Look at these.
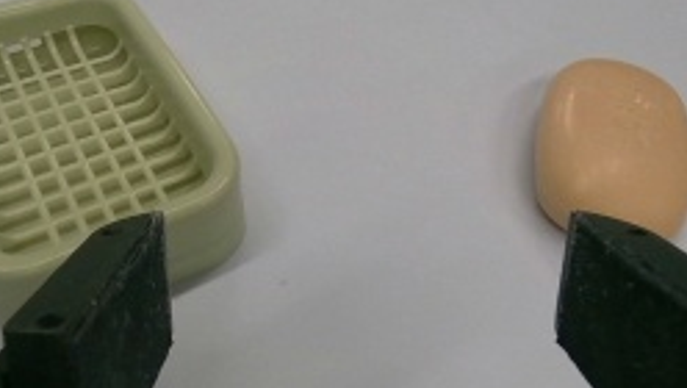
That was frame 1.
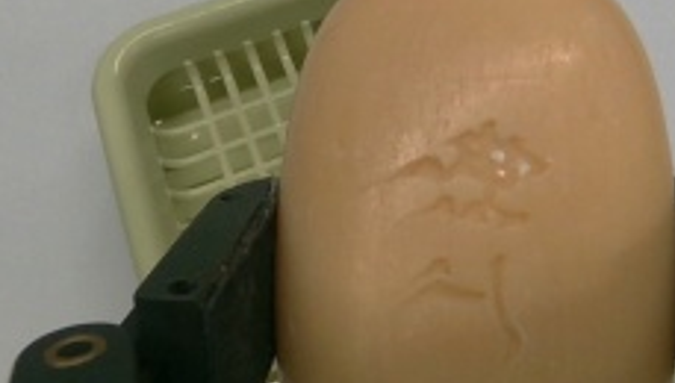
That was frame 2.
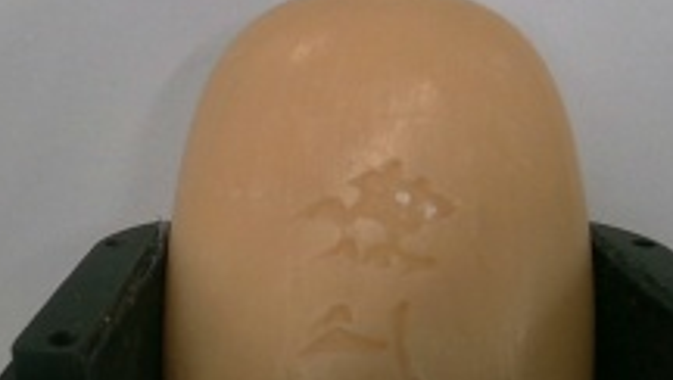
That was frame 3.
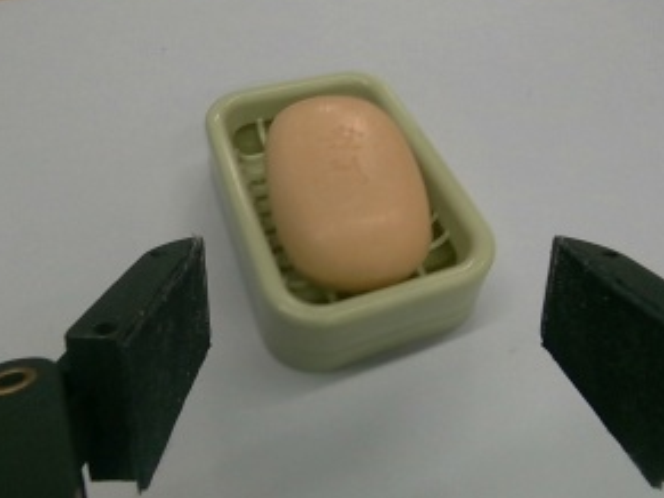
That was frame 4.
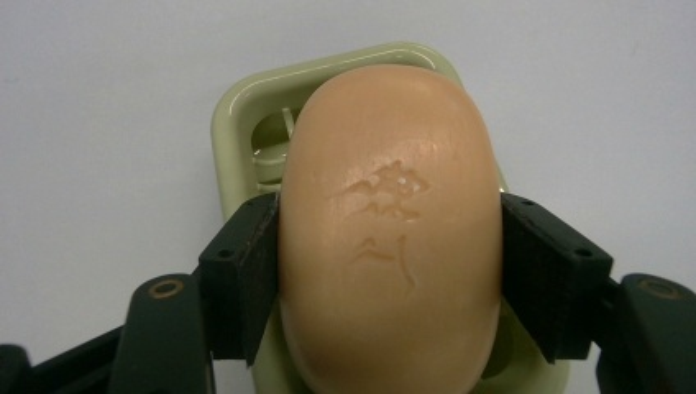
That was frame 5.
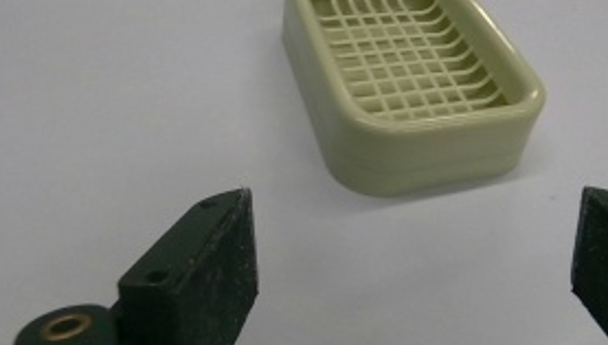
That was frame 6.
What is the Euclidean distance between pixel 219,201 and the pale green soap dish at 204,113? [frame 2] ~0.099 metres.
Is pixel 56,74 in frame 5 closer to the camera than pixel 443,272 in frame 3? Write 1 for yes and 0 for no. 0
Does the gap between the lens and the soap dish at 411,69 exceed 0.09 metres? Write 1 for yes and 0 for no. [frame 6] 1
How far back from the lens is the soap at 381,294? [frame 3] ~0.075 metres.
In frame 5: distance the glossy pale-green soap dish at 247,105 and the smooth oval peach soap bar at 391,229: ~0.071 metres.
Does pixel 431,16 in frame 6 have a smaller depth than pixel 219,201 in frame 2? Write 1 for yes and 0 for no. 0
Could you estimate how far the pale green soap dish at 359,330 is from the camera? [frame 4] ~0.162 metres.
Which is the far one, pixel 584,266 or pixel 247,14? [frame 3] Pixel 247,14.
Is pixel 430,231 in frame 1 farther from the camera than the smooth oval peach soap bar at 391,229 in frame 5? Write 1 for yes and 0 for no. 1
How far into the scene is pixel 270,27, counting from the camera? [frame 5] ~0.164 metres.
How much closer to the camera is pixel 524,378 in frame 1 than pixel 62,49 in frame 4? 0.097 metres.
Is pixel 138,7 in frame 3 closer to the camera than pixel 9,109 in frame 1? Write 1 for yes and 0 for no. 1
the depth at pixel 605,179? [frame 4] ~0.242 metres.
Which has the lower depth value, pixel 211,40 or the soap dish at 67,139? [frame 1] The soap dish at 67,139.
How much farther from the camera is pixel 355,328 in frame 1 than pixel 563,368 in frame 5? 0.102 metres.
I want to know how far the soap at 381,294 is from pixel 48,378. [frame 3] ~0.036 metres.
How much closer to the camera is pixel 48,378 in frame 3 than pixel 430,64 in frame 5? 0.057 metres.
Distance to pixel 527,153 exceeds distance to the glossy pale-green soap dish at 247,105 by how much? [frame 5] ~0.027 metres.
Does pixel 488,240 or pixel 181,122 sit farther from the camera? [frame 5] Pixel 181,122.
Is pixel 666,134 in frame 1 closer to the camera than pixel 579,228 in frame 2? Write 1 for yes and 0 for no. 0
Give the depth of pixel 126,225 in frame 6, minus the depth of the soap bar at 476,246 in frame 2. 0.094 metres.
